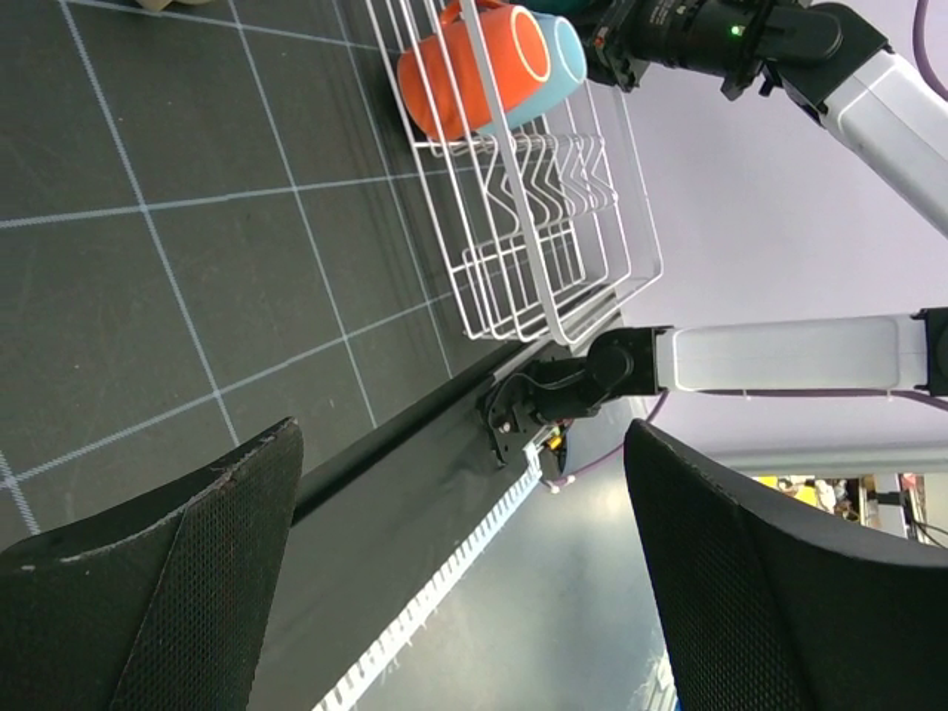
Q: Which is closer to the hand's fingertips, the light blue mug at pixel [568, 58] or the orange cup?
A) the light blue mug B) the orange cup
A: B
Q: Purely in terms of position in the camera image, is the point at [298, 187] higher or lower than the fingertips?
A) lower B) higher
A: B
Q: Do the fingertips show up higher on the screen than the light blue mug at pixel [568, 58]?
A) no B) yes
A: A
